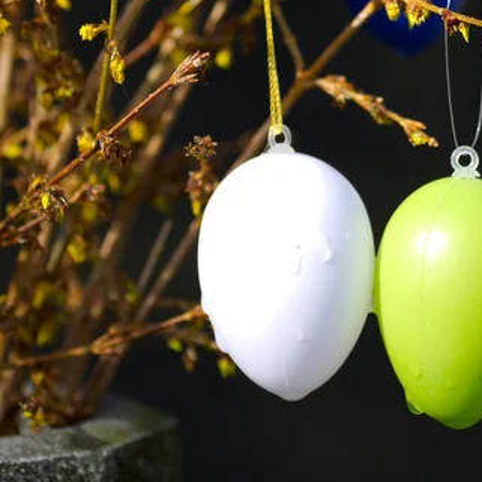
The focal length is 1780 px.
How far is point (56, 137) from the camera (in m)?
0.494
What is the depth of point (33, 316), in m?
0.497
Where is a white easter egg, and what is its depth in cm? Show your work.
Location: (286, 269)
Opposite edges: (283, 146), (292, 398)
Span in the image = sqrt((292 - 283)^2 + (398 - 146)^2) = 252 px
Actual span ≈ 5.7 cm
Distance = focal length * actual span / span in the image = 1780 * 5.7 / 252 = 40.3 cm
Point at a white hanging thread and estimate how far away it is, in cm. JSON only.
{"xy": [458, 147], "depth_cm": 42.2}
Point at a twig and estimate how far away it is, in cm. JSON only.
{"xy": [107, 48], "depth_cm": 43.0}
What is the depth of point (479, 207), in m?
0.402
